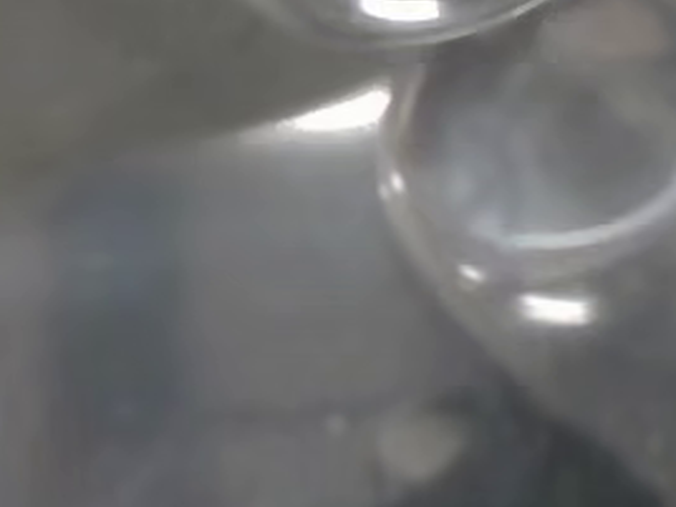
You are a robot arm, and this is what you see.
The camera's distance to pixel (x=46, y=409) comes out to 17.0 centimetres.
The distance between the lens and pixel (x=208, y=432) is 16.2 centimetres.
Pixel (x=293, y=409) has a depth from the camera of 15.9 centimetres.
The distance from the camera to pixel (x=493, y=465) is 14.9 centimetres.
Pixel (x=356, y=155) lies at roughly 17.1 centimetres from the camera.
The z-distance from the camera to pixel (x=586, y=457) is 14.6 centimetres.
